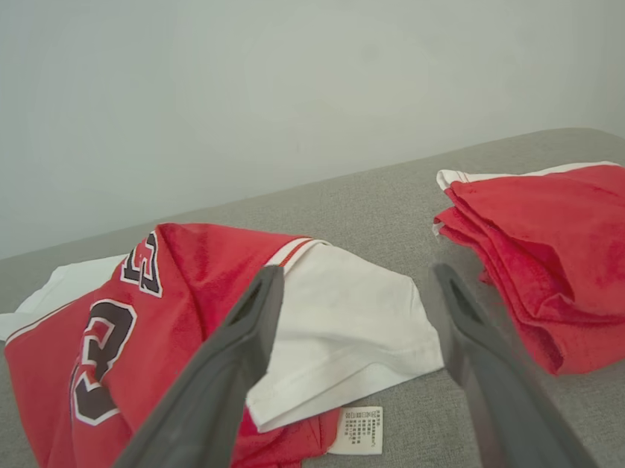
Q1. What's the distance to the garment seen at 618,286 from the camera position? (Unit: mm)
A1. about 186 millimetres

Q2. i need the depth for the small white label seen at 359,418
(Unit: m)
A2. about 0.202 metres

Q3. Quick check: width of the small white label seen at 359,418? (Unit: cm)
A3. about 2.4 centimetres

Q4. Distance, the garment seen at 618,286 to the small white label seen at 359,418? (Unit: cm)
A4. about 15.5 centimetres

